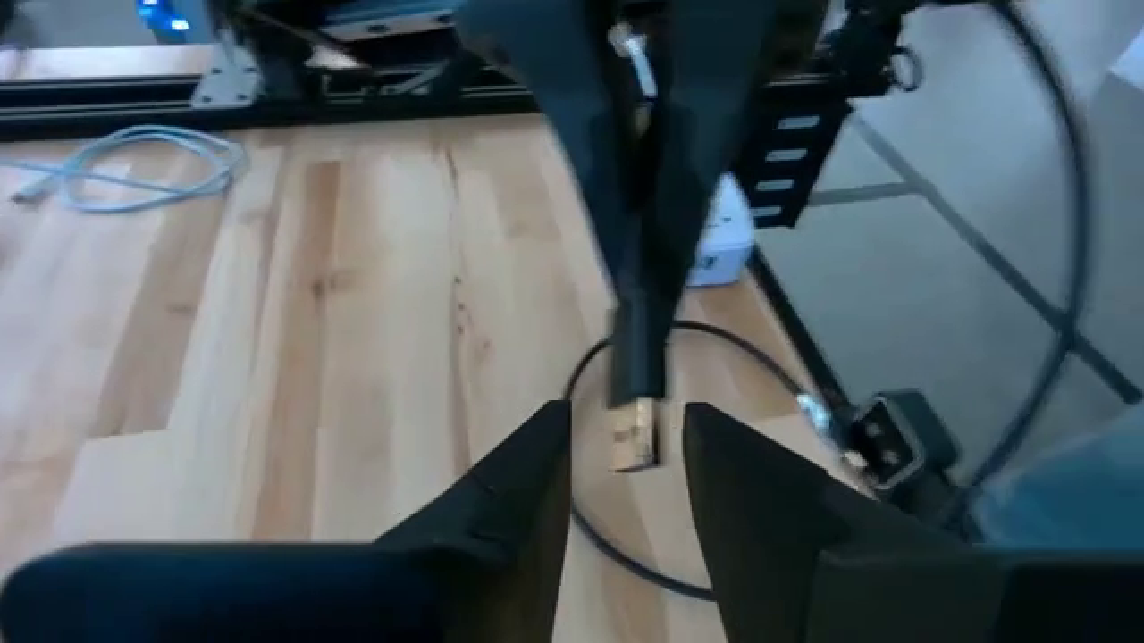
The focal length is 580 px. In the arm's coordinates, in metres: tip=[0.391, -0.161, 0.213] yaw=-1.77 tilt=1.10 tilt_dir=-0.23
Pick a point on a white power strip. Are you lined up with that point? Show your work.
White power strip: pixel (728, 233)
Spot straight below the gripper: (622, 458)
Gap right in the picture ≈ 0.111 m
Gap up in the picture ≈ 0.279 m
Picture right, in the arm's axes = (cos(yaw), sin(yaw)) = (cos(-1.77), sin(-1.77)) = (-0.198, -0.980)
Picture up, in the arm's axes = (-sin(yaw), cos(yaw)) = (0.980, -0.198)
Move = gap right × picture right + gap up × picture up = 0.111 × (-0.198, -0.980) + 0.279 × (0.980, -0.198) = (0.251, -0.164) m
New position = tip + move = (0.391, -0.161) + (0.251, -0.164) = (0.642, -0.325) m
Distance to move = √(0.251² + (-0.164)²) = 0.300 m
Lined up (within 0.02 m)? 0.300 ≥ 0.02, so no
